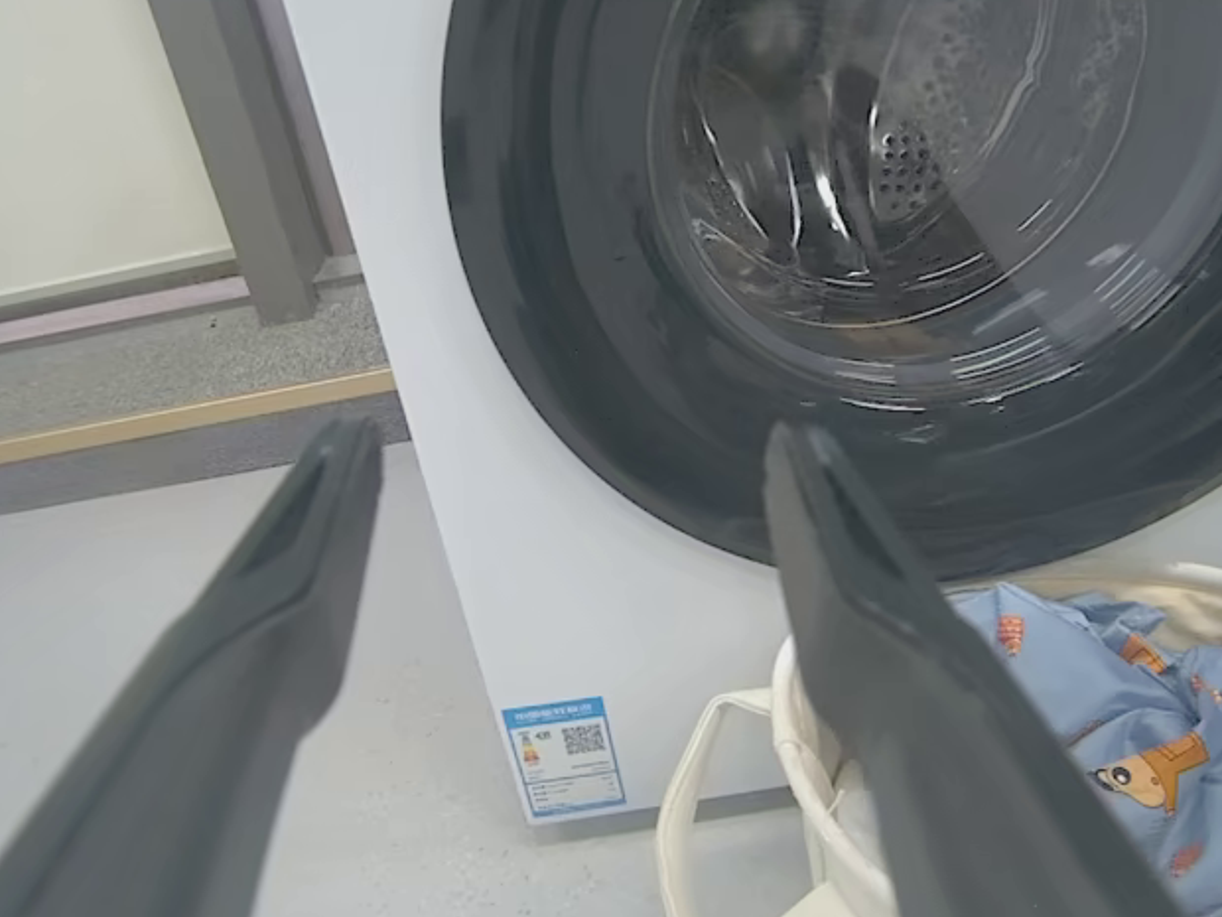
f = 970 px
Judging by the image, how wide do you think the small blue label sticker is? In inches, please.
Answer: approx. 2.5 inches
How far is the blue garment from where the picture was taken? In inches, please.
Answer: approx. 17.8 inches
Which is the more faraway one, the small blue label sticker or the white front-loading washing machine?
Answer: the small blue label sticker
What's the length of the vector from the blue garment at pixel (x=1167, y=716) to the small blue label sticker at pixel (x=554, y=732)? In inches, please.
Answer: approx. 13.8 inches
